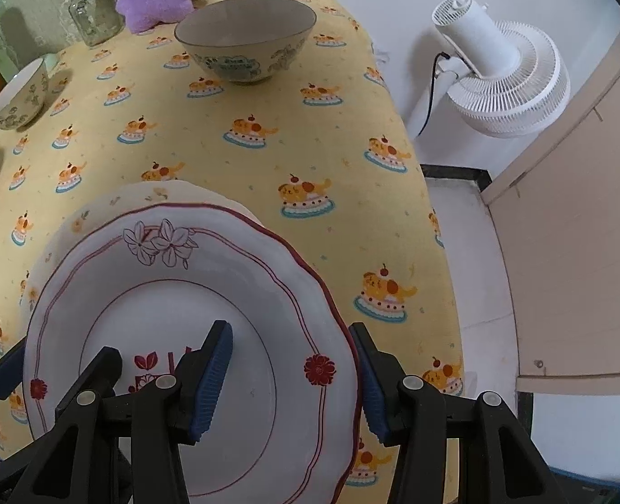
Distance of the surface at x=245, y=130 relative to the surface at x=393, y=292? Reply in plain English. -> A straight line from the surface at x=393, y=292 to the surface at x=245, y=130 would be 17.2 centimeters long.
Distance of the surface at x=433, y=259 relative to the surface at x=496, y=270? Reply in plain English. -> A straight line from the surface at x=496, y=270 to the surface at x=433, y=259 would be 108.2 centimeters long.
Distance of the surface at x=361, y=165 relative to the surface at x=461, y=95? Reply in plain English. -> A straight line from the surface at x=461, y=95 to the surface at x=361, y=165 would be 39.9 centimeters long.
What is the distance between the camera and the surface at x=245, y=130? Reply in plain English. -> In camera coordinates, the surface at x=245, y=130 has a depth of 21.3 centimeters.
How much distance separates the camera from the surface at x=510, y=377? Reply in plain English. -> The camera is separated from the surface at x=510, y=377 by 86.8 centimeters.
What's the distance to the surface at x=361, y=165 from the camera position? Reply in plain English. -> Seen from the camera, the surface at x=361, y=165 lies at a depth of 21.0 centimeters.
